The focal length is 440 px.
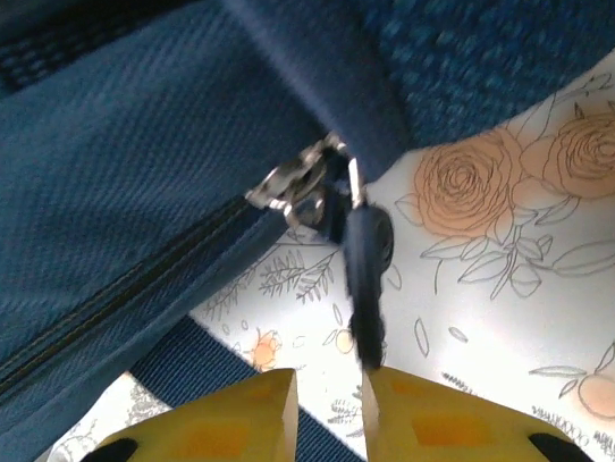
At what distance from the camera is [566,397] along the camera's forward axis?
0.390 feet

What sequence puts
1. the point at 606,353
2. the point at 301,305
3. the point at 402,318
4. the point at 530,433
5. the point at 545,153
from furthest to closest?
the point at 301,305
the point at 402,318
the point at 545,153
the point at 606,353
the point at 530,433

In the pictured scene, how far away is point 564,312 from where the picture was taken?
0.12 metres

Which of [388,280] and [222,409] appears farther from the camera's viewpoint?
[388,280]

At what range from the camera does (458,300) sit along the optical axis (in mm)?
147

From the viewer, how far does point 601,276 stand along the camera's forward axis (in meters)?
0.12

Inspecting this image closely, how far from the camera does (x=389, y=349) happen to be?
162mm

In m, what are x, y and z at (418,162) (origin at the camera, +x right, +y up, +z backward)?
(0.043, 0.026, -0.169)

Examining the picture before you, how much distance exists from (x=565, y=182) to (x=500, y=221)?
0.02 metres

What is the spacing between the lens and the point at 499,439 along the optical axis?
6.2 cm

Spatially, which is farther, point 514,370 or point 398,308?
point 398,308

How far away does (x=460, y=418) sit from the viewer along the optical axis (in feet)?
0.23

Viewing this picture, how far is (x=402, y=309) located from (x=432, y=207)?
0.128 ft

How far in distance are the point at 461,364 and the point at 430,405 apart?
0.08 m

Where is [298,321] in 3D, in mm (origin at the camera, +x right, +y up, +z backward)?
(-4, -39, -194)

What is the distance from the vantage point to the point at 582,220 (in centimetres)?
12.4

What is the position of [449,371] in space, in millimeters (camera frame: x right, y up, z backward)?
(47, -46, -144)

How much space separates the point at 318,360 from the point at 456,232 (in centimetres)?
7.7

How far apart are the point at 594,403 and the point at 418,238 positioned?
73 millimetres

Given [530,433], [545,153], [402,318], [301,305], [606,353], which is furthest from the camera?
[301,305]

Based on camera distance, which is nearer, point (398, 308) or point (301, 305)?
point (398, 308)

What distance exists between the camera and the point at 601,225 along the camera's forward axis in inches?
4.75

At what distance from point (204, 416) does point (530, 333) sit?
0.328 feet
